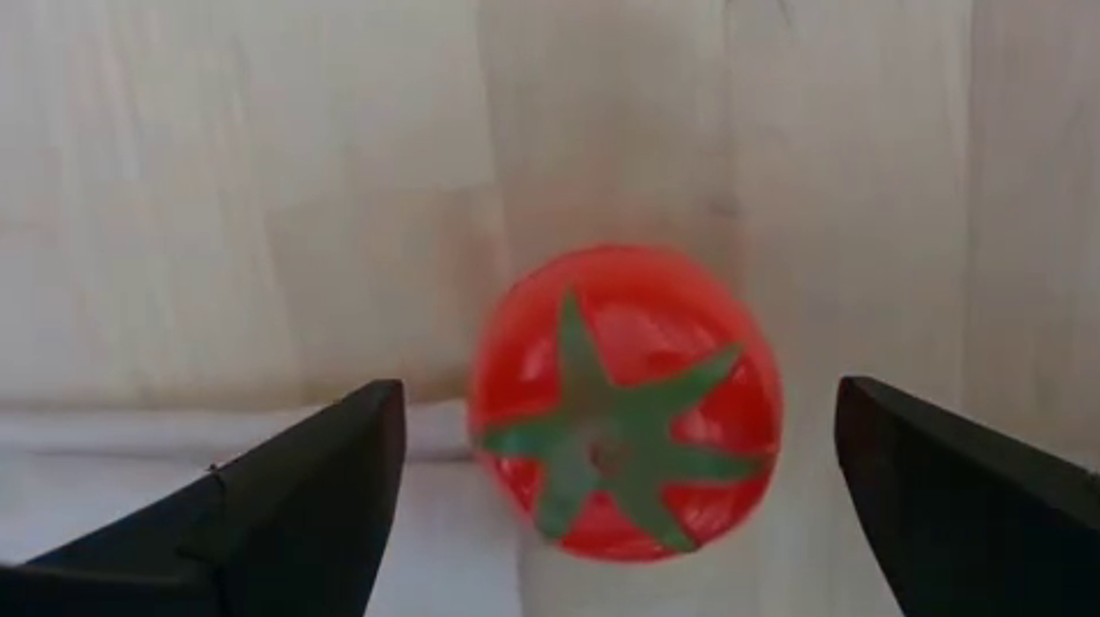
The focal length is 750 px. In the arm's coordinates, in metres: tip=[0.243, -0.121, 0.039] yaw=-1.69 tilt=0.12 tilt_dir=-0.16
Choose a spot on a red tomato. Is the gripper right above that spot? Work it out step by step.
Red tomato: at (625, 405)
Where the gripper would land: (615, 390)
Error right in the picture ~ 0.002 m
Error up in the picture ~ -0.002 m
Picture right, in the arm's axes = (cos(yaw), sin(yaw)) = (cos(-1.69), sin(-1.69)) = (-0.119, -0.993)
Picture up, in the arm's axes = (-sin(yaw), cos(yaw)) = (0.993, -0.119)
Move = error right * picture right + error up * picture up = 0.002 * (-0.119, -0.993) + (-0.002) * (0.993, -0.119) = (-0.002, -0.002) m
Target = tip + move = (0.243, -0.121) + (-0.002, -0.002) = (0.241, -0.123) m
Length of the move = sqrt((-0.002)**2 + (-0.002)**2) = 0.003 m
Lined up (within 0.02 m)? 0.003 < 0.02, so yes
